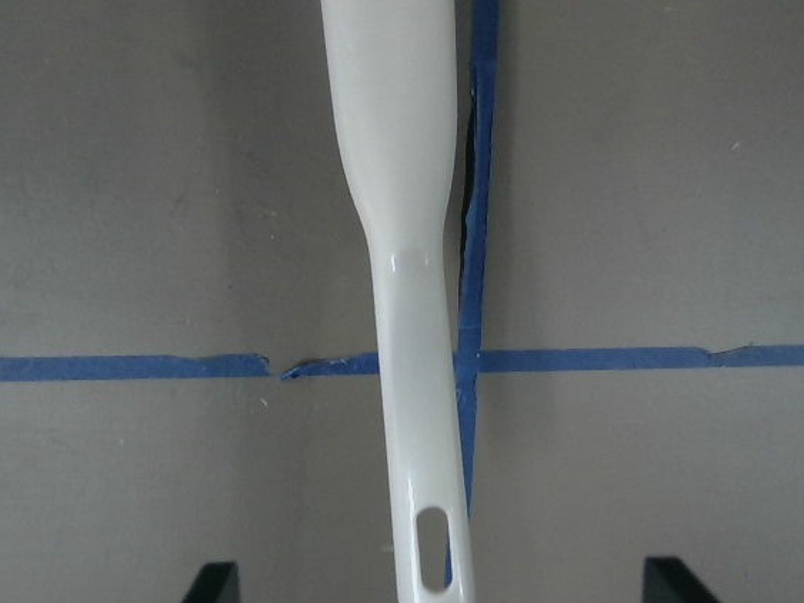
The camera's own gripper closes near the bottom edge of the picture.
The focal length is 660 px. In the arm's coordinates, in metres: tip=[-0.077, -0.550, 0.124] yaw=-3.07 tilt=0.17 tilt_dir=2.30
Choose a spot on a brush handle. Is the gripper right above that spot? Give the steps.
Brush handle: at (390, 40)
Going straight down, the gripper lands at: (412, 492)
Error right in the picture ≈ -0.004 m
Error up in the picture ≈ 0.133 m
Picture right, in the arm's axes = (cos(yaw), sin(yaw)) = (cos(-3.07), sin(-3.07)) = (-0.997, -0.072)
Picture up, in the arm's axes = (-sin(yaw), cos(yaw)) = (0.072, -0.997)
Move = error right · picture right + error up · picture up = -0.004 · (-0.997, -0.072) + 0.133 · (0.072, -0.997) = (0.014, -0.132) m
Target = tip + move = (-0.077, -0.550) + (0.014, -0.132) = (-0.063, -0.682) m
Length of the move = √(0.014² + (-0.132)²) = 0.133 m
Lined up (within 0.02 m)? 0.133 ≥ 0.02, so no
